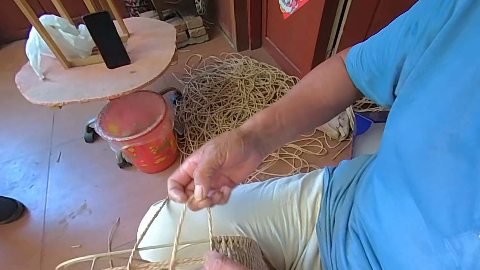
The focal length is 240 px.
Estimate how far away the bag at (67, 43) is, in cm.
77.7
